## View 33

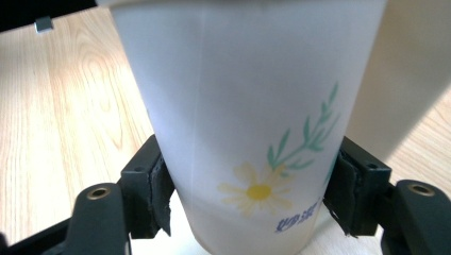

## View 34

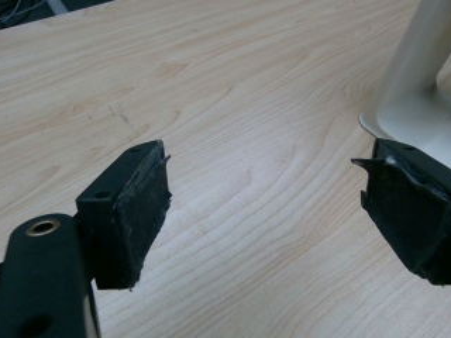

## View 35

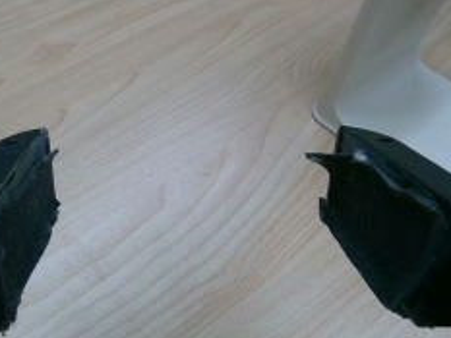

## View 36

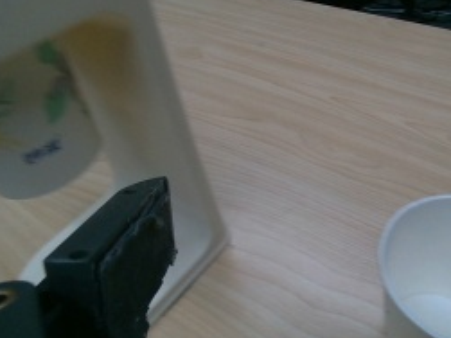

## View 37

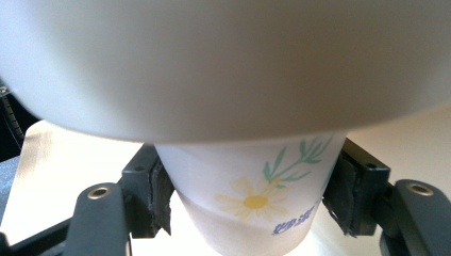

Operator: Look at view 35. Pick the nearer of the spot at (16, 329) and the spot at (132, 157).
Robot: the spot at (16, 329)
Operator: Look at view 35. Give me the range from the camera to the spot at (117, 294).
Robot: 0.220 m
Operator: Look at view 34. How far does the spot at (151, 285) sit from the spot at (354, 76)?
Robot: 0.301 m
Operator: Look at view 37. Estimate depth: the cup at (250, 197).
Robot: 0.063 m
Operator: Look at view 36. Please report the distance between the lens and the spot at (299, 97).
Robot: 0.375 m
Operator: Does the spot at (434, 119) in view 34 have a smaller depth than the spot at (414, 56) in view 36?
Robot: yes
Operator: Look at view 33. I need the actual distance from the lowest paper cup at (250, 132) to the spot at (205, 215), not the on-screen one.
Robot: 0.035 m
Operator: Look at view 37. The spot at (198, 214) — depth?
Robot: 0.075 m
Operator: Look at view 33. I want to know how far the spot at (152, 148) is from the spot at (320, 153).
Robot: 0.056 m
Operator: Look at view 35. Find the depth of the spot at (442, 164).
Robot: 0.291 m
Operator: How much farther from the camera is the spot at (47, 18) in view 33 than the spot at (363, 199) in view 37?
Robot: 0.290 m
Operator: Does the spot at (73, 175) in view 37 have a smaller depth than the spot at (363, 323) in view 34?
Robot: no
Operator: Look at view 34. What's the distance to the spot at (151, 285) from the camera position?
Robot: 0.209 m
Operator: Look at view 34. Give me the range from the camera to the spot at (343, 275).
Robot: 0.210 m
